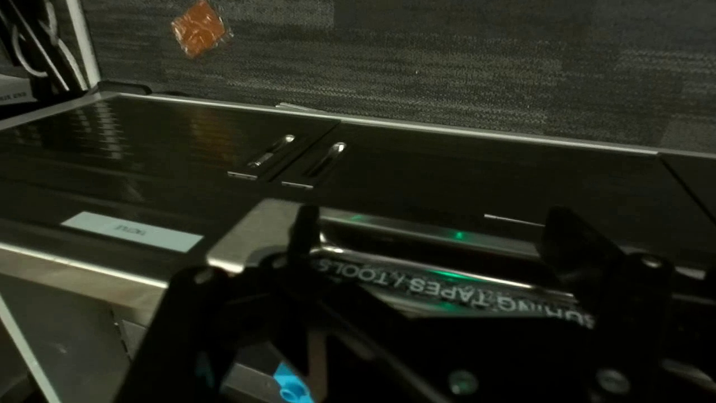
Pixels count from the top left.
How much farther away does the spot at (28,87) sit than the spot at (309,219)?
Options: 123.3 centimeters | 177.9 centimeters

123.3 centimeters

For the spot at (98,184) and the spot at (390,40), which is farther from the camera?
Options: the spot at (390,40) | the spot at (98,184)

the spot at (390,40)

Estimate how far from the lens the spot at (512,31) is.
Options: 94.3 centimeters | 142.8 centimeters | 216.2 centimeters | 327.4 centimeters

94.3 centimeters

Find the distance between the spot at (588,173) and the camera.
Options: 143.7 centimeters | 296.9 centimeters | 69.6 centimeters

69.6 centimeters

